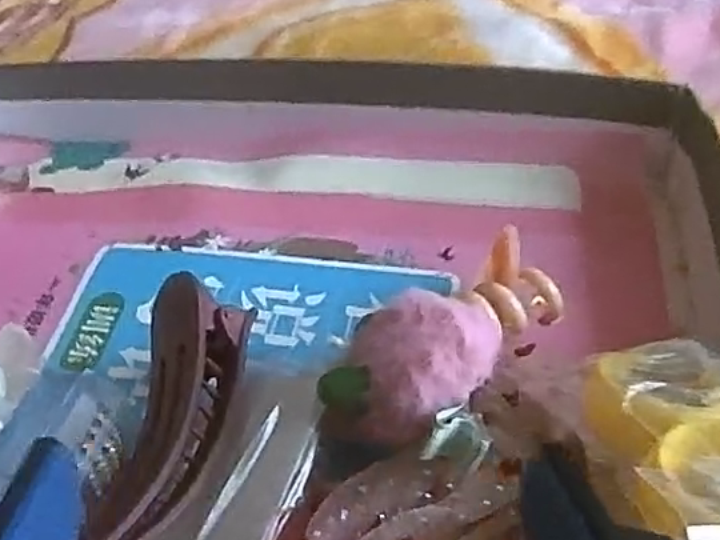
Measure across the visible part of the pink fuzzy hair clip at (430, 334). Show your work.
Actual size ≈ 2.9 cm
Endpoints: (400, 294), (475, 392)
Size in the image = √((475 - 400)² + (392 - 294)²) = 123 px
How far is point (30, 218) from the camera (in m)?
0.305
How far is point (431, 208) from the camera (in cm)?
28.4
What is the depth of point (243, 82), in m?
0.318
